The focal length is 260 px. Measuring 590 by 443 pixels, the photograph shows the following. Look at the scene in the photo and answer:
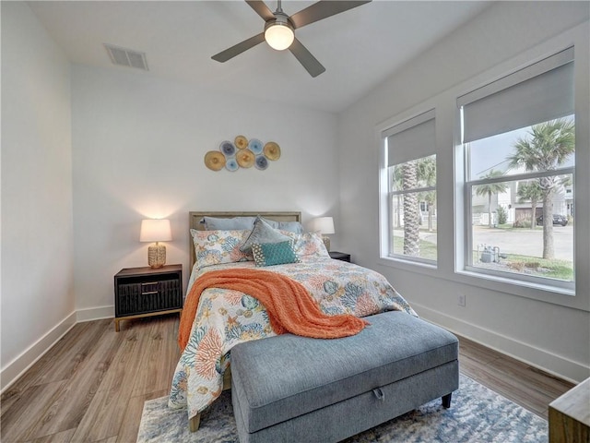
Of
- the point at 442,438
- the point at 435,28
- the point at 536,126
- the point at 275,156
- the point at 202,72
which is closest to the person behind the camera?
the point at 442,438

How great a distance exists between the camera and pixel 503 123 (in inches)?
86.6

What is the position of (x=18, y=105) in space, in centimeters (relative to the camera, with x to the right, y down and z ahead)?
(-215, -90, 200)

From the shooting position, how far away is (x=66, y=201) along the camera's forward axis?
2787mm

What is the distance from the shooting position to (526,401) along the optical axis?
1605 millimetres

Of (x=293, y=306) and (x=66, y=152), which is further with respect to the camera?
(x=66, y=152)

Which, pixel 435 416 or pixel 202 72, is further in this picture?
pixel 202 72

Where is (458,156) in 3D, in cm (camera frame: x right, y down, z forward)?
(162, -64, 254)

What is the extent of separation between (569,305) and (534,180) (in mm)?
965

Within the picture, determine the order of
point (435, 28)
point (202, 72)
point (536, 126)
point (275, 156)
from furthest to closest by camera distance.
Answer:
point (275, 156)
point (202, 72)
point (435, 28)
point (536, 126)

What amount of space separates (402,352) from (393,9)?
2.64 metres

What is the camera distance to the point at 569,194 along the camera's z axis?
6.19 feet

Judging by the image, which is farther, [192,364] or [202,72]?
[202,72]

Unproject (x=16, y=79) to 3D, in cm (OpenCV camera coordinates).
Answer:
(-215, -109, 198)

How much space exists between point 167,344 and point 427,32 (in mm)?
3848

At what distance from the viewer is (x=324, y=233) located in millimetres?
3965

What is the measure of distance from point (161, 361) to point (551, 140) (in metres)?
3.54

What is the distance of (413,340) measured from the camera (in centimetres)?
146

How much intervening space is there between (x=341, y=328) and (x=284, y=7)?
254cm

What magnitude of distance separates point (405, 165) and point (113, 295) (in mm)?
3908

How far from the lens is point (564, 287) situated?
1.89 meters

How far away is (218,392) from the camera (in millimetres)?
1413

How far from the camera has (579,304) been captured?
5.73 ft
